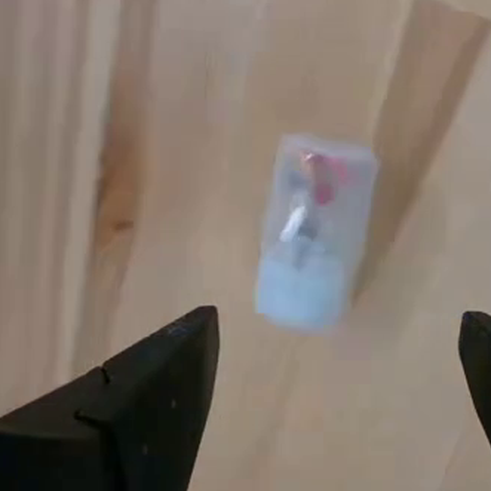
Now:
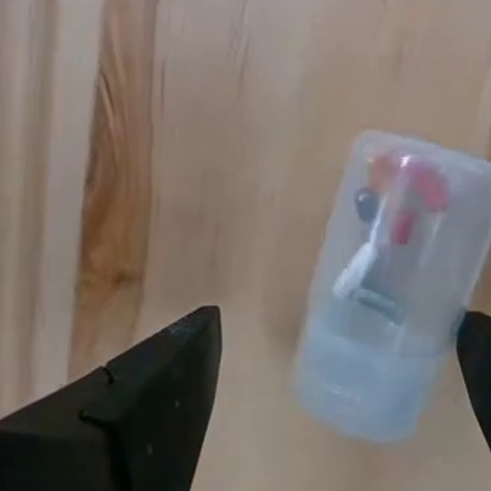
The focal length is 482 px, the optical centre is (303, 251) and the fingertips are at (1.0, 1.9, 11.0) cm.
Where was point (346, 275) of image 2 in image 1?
[287, 227]
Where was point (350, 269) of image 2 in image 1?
[290, 222]
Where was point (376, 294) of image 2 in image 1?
[308, 238]
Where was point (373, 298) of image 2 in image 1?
[306, 241]
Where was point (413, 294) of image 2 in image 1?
[331, 234]
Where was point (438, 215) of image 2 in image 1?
[342, 186]
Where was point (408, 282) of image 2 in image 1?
[328, 227]
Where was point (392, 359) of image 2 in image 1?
[320, 278]
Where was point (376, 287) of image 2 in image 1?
[307, 233]
